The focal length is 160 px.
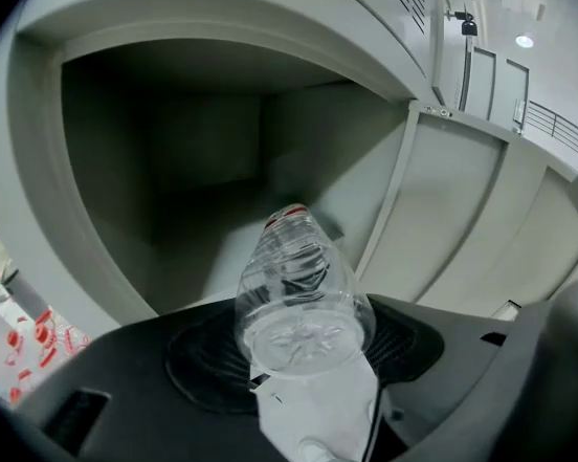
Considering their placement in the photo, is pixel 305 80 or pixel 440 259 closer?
pixel 440 259

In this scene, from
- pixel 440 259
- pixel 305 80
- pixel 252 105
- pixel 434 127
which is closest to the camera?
pixel 434 127

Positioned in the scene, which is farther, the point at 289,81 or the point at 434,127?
the point at 289,81

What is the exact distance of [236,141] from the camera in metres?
0.393

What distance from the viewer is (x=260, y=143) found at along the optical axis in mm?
416

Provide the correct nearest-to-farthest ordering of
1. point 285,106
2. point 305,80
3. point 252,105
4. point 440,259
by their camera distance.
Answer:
point 440,259, point 305,80, point 285,106, point 252,105

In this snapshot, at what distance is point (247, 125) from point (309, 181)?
0.872 feet

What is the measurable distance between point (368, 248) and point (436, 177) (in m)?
0.126

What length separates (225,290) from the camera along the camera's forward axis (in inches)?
6.93

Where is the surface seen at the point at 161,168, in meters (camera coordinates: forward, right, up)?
(0.337, -0.334, 0.157)

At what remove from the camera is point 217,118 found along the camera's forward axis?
34.1 centimetres

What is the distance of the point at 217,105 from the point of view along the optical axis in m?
0.322

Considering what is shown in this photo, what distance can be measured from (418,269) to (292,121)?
34.0 centimetres

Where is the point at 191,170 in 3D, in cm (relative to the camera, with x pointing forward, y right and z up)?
(37.5, -26.5, 15.8)

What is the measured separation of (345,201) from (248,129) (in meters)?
0.347

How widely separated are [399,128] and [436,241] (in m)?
0.136

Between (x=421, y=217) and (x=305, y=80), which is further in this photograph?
(x=305, y=80)

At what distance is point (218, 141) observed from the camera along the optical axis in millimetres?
372

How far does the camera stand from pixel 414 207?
0.147 meters

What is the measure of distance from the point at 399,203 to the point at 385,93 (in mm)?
120

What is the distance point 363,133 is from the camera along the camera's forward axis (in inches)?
6.76

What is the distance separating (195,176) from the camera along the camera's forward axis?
1.273 feet

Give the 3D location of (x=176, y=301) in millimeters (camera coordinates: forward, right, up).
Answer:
(157, -130, -81)
